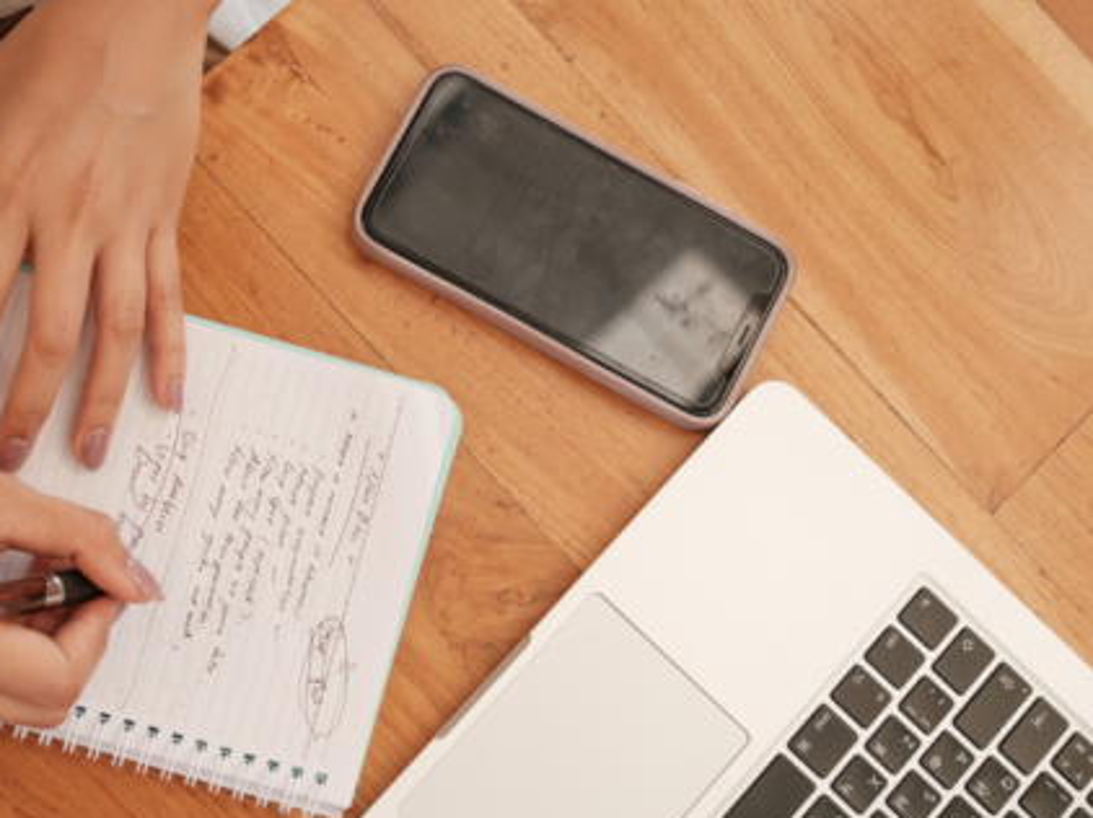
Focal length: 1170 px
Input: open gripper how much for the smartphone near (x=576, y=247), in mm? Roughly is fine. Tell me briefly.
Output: About 78 millimeters across.
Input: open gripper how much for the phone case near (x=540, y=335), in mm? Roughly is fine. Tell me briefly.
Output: About 76 millimeters across.
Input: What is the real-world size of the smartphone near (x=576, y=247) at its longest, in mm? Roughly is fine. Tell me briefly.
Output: I'd put the smartphone near (x=576, y=247) at 154 millimeters.
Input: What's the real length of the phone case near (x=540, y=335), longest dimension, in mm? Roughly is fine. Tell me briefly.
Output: close to 154 millimeters
